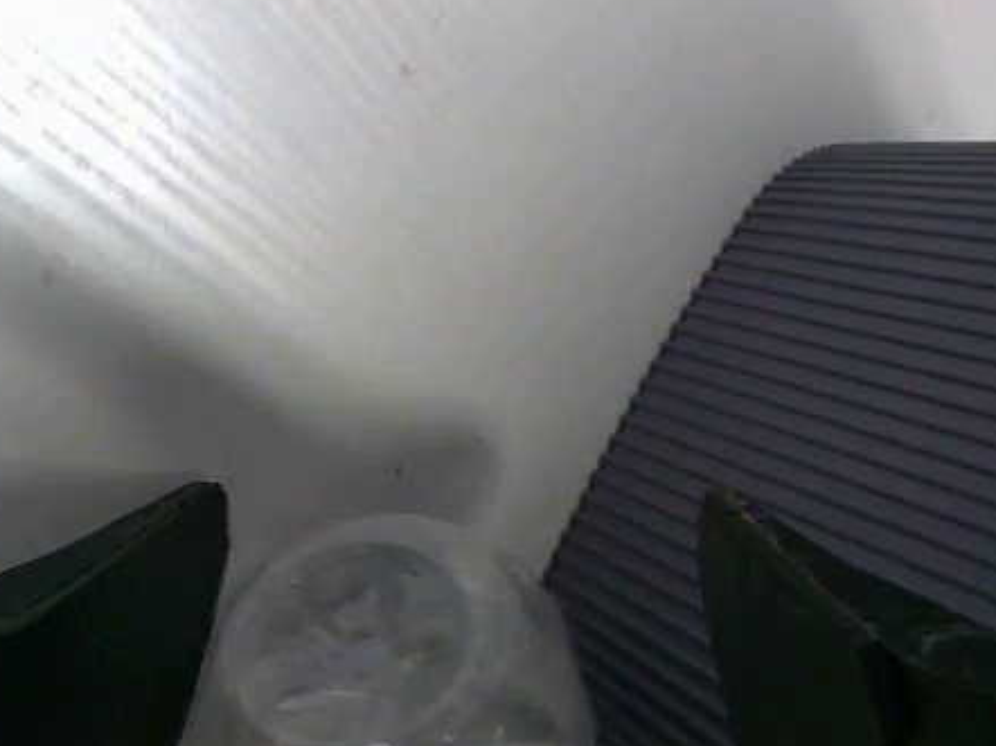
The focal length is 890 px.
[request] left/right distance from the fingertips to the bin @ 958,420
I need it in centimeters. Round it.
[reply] right by 9 centimeters
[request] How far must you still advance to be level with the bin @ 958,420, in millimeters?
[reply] 22 millimeters
